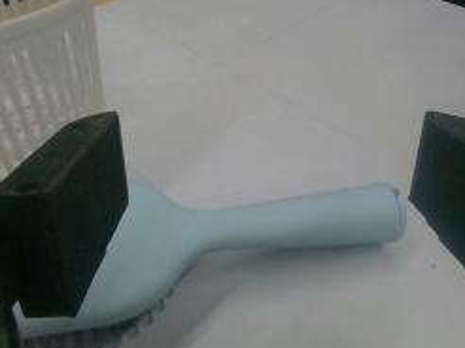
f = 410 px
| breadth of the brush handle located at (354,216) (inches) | 0.8 |
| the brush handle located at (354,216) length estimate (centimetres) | 9.5 |
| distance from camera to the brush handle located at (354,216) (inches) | 7.4 |
